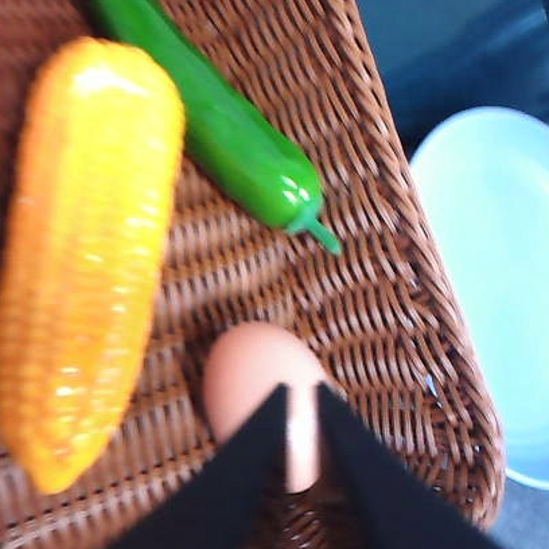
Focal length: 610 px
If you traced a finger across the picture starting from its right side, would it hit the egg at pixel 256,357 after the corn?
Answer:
No.
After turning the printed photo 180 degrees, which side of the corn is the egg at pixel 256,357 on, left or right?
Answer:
Left.
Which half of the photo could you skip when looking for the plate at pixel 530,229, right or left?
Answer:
Left.
